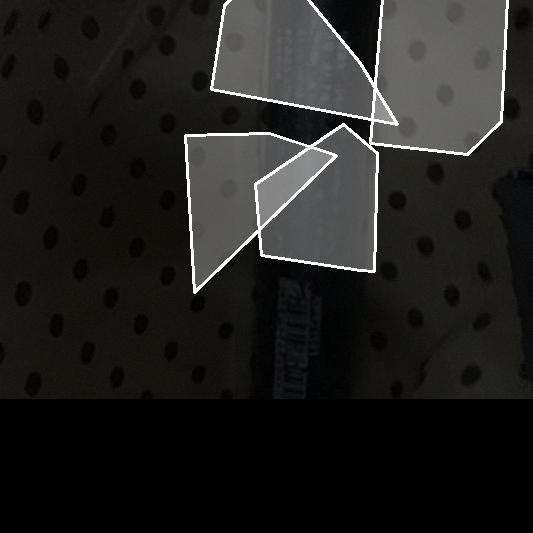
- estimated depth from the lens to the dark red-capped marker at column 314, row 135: 5.2 inches
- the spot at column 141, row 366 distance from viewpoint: 5.5 inches
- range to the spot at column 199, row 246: 5.7 inches
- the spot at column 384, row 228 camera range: 5.5 inches
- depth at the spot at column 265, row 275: 5.5 inches
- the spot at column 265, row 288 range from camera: 5.5 inches
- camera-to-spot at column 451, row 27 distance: 5.0 inches
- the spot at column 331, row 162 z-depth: 5.2 inches
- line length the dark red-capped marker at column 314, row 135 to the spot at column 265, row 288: 1.1 inches
